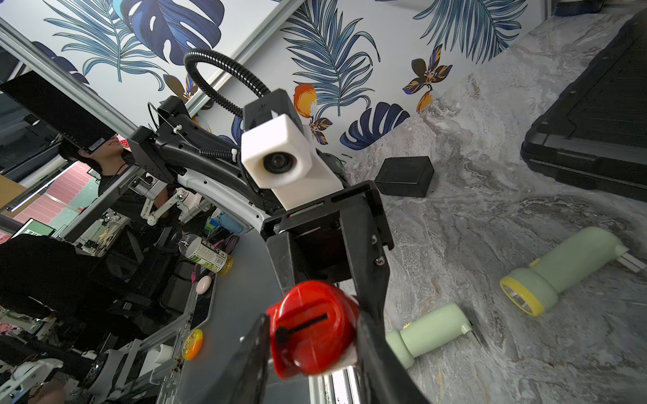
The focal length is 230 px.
the spot at pixel (525,77) distance from viewpoint ... 49 centimeters
3D dist the spot at pixel (525,77) to the spot at pixel (412,204) ... 36 centimeters
the spot at pixel (511,293) camera distance ... 28 centimeters
the spot at pixel (563,273)/the spot at pixel (499,141) farther from lens ... The spot at pixel (499,141)
